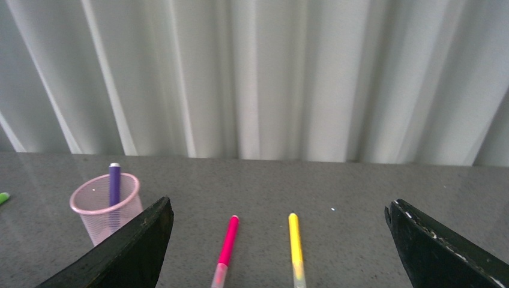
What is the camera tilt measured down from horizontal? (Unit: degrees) approximately 28°
